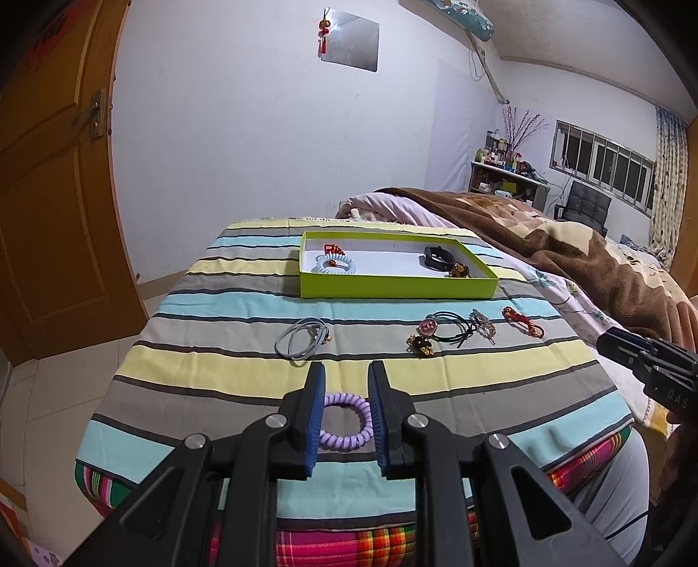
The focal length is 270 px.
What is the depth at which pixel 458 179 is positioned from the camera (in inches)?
83.81

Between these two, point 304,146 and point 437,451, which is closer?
point 437,451

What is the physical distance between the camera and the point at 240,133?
1049 millimetres

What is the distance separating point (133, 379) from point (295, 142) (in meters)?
1.38

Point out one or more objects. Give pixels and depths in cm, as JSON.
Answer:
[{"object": "table", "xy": [217, 384], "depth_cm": 20.5}]

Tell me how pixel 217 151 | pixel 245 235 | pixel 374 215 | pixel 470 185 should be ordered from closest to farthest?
pixel 245 235
pixel 374 215
pixel 217 151
pixel 470 185

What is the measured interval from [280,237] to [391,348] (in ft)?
1.06

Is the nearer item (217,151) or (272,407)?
(272,407)

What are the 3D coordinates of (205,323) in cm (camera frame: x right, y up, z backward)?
(-15.4, -2.7, -26.8)

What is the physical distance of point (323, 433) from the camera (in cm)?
17.4

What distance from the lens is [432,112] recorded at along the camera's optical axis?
1587mm

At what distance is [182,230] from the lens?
3.712 ft

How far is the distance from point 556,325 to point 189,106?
147.3cm

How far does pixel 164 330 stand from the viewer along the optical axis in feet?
0.82

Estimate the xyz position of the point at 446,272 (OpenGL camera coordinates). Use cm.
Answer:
(16.4, 4.4, -41.0)

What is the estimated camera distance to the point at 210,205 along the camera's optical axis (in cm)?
115.9

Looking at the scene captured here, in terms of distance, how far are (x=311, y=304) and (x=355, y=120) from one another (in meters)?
1.48

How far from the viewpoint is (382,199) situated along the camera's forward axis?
2.704ft
